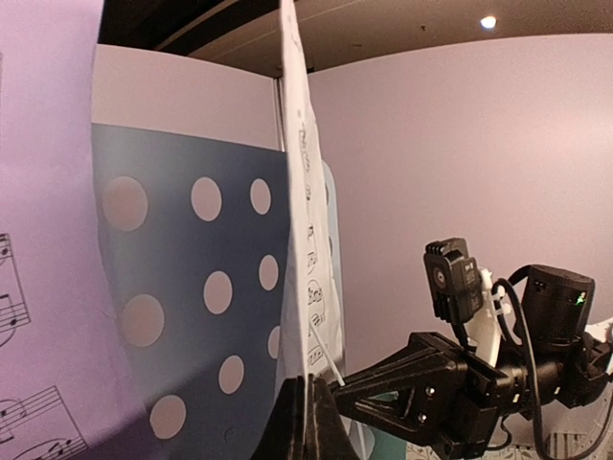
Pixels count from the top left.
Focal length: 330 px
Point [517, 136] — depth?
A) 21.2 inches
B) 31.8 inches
A
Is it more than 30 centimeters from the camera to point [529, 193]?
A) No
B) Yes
B
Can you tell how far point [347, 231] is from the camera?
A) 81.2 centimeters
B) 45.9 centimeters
A
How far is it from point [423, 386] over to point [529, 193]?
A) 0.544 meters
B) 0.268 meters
A
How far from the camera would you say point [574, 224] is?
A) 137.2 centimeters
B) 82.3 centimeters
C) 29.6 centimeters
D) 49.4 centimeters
D
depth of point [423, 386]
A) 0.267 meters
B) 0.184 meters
B
